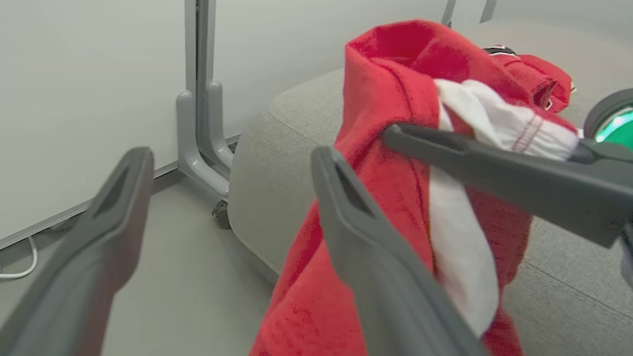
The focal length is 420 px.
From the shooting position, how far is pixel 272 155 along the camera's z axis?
56.0 centimetres

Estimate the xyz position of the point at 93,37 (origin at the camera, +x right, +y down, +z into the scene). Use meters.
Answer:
(-0.346, -0.218, 0.589)

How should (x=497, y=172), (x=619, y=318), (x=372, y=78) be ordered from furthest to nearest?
(x=619, y=318) > (x=372, y=78) > (x=497, y=172)

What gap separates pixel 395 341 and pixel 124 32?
2.291 feet

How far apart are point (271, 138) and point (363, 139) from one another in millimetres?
406

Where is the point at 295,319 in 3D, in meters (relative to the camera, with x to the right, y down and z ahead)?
(-0.009, 0.056, 0.174)

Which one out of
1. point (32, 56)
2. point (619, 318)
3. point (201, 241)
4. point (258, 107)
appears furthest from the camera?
point (258, 107)

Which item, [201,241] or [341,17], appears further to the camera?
[341,17]

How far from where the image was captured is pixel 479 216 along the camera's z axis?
169 mm

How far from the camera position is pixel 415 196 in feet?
0.548

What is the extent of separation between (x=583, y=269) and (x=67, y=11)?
680mm

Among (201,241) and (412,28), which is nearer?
(412,28)

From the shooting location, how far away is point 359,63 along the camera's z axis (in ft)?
0.609

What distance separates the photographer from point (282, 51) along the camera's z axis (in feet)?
3.158

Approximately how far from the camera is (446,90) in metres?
0.167

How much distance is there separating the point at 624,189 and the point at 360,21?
1109 mm

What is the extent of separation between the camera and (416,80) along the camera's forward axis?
6.86 inches

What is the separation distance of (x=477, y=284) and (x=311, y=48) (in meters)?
0.954

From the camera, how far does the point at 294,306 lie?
174mm

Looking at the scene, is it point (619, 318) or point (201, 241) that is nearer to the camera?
point (619, 318)

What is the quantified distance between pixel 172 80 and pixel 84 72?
0.180 meters

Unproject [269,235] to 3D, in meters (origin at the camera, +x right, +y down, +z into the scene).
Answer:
(-0.068, 0.081, 0.608)

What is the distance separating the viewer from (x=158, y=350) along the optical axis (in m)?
0.626
